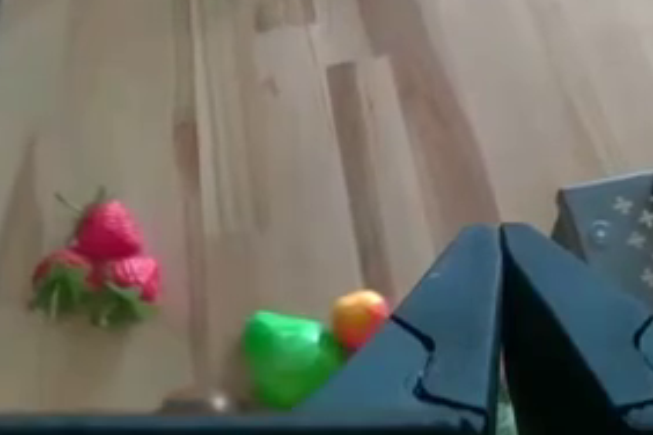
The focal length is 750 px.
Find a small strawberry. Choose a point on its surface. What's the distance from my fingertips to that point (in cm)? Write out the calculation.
Where the fingertips would meet: pixel (509, 247), depth ≈ 10.9 cm
Small strawberry: pixel (63, 271), depth ≈ 40.1 cm
Forward = object depth − fingertip depth = 40.1 − 10.9 = 29.2 cm
Right of the fingertips ≈ -21.2 cm
Down from the fingertips ≈ 6.3 cm
Distance = √(forward² + right² + down²) = √(29.2² + (-21.2)² + 6.3²) = 36.6 cm
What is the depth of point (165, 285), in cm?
42.5
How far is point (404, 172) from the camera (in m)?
0.47
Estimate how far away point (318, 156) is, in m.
0.47
